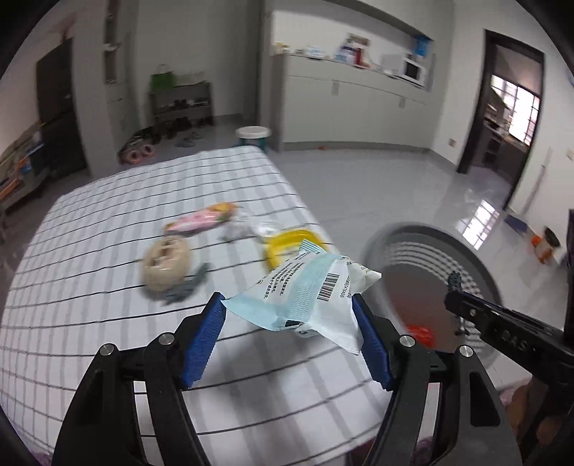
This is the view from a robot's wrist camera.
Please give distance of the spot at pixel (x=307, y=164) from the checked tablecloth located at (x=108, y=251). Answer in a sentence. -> The distance is about 148 centimeters.
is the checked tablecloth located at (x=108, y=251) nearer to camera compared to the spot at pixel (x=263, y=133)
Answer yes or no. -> Yes
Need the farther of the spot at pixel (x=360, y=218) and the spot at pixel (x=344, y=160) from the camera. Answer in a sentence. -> The spot at pixel (x=344, y=160) is more distant.
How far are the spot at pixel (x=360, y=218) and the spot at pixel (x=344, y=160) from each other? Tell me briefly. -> Estimated: 79 centimeters.
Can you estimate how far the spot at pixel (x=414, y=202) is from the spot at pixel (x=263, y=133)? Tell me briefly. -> Around 119 centimeters.
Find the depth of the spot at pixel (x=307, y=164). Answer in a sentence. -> The camera is 155 centimeters from the spot at pixel (x=307, y=164).
